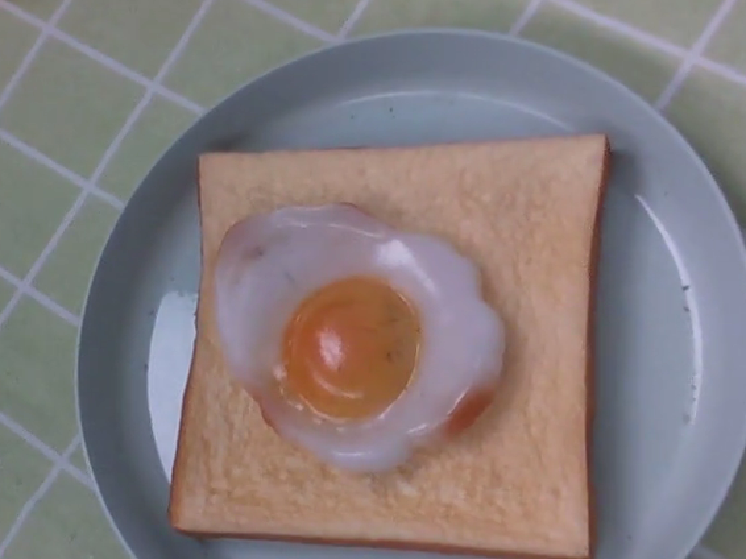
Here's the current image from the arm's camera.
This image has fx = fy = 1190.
Give the depth of the toast seen at (489, 493) relative to the camera. (in centimetres) Answer in JSON.
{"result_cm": 31.3}
To grasp the toast seen at (489, 493), what opening width is needed in centimetres? Answer in JSON.
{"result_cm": 10.9}
